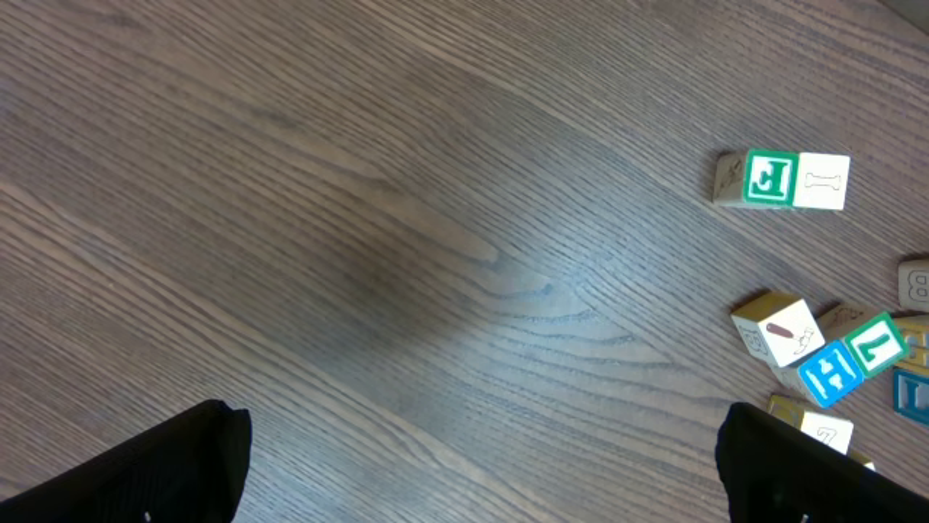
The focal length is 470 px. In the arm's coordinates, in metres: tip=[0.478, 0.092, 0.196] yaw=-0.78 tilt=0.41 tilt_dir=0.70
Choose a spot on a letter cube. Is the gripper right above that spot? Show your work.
Letter cube: at (775, 324)
Spot straight below the gripper: (451, 302)
Gap right in the picture ≈ 0.187 m
Gap up in the picture ≈ -0.008 m
Picture right, in the arm's axes = (cos(yaw), sin(yaw)) = (cos(-0.78), sin(-0.78)) = (0.711, -0.703)
Picture up, in the arm's axes = (-sin(yaw), cos(yaw)) = (0.703, 0.711)
Move = gap right × picture right + gap up × picture up = 0.187 × (0.711, -0.703) + (-0.008) × (0.703, 0.711) = (0.127, -0.137) m
Goal = tip + move = (0.478, 0.092) + (0.127, -0.137) = (0.605, -0.045) m
Distance to move = √(0.127² + (-0.137)²) = 0.187 m
Lined up (within 0.02 m)? 0.187 ≥ 0.02, so no
